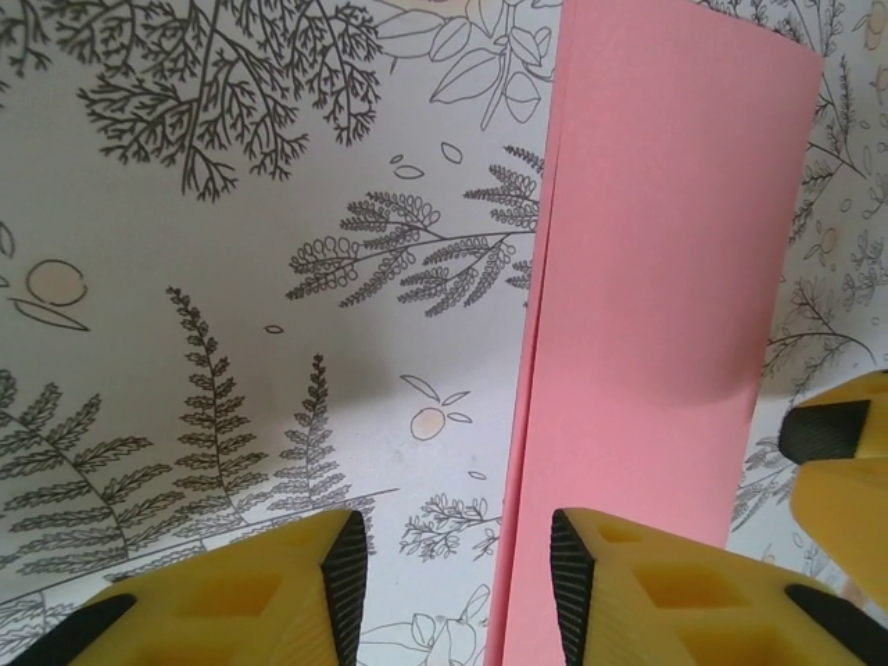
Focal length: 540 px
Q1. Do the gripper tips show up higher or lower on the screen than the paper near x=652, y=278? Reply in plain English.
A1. In the picture, the gripper tips appear lower than the paper near x=652, y=278.

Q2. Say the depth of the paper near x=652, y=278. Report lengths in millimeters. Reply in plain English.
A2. Close to 146 millimeters.

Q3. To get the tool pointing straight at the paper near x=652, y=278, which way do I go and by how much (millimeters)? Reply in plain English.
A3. Move 53 millimeters to the right and 21 millimeters up.

